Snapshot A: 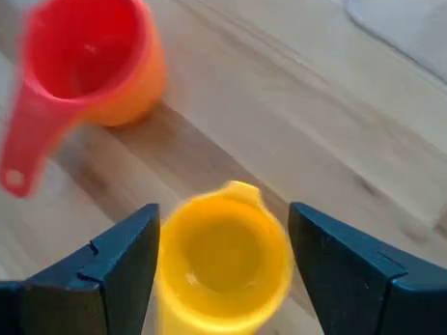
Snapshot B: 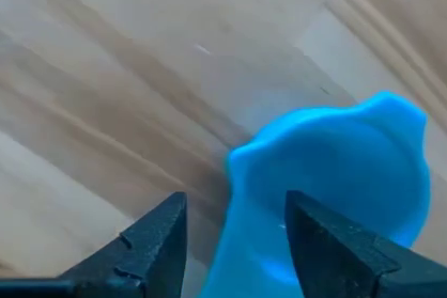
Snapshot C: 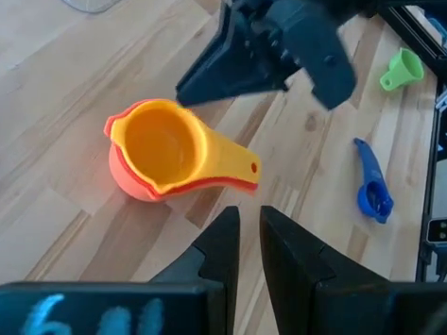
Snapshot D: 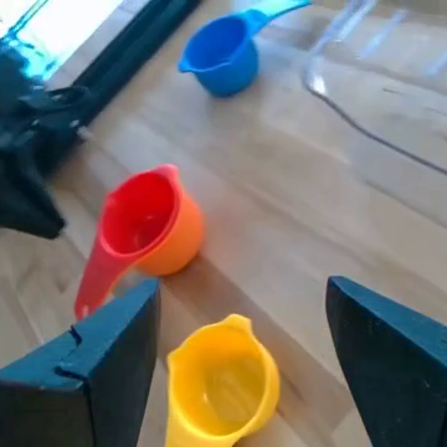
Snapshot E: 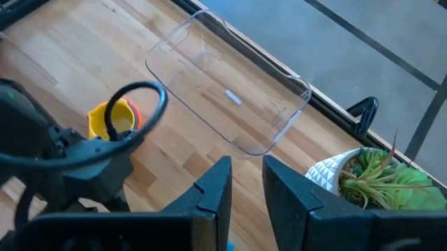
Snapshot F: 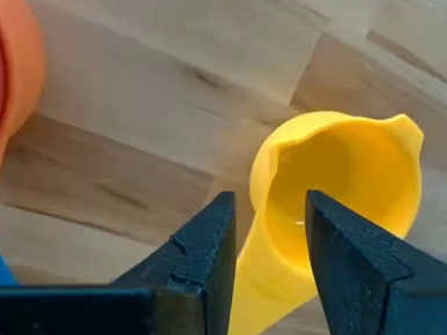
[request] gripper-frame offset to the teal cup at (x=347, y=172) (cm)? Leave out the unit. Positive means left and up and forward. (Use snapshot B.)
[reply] -3.2, 1.1, 0.1
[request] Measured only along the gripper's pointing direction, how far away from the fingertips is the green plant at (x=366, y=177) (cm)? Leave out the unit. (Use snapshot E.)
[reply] 16.3
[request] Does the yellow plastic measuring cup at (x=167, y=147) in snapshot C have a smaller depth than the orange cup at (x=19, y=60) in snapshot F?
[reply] nope
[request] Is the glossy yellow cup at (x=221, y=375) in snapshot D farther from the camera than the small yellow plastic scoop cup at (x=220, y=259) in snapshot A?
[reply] yep
